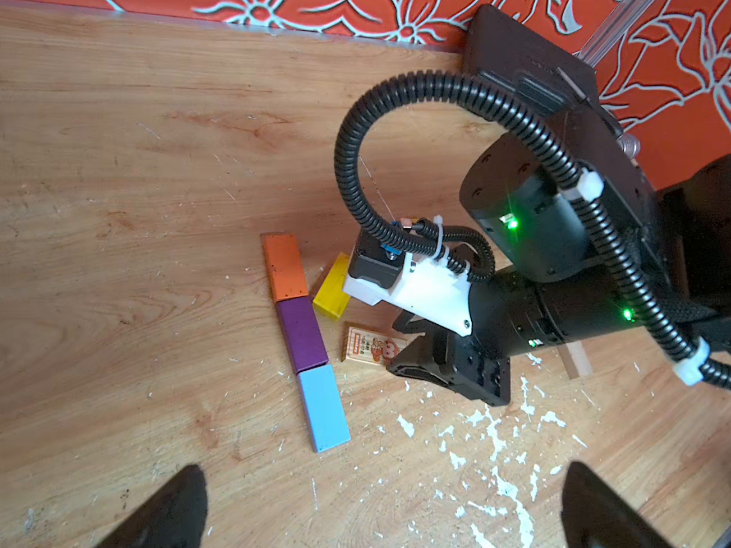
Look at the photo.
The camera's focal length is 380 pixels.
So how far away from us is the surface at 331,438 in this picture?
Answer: 30.4 cm
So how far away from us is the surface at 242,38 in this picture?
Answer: 47.3 cm
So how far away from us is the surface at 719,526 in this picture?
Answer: 40.7 cm
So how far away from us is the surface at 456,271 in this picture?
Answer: 23.8 cm
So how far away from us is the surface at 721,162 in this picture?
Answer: 15.9 cm
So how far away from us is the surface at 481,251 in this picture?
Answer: 24.5 cm
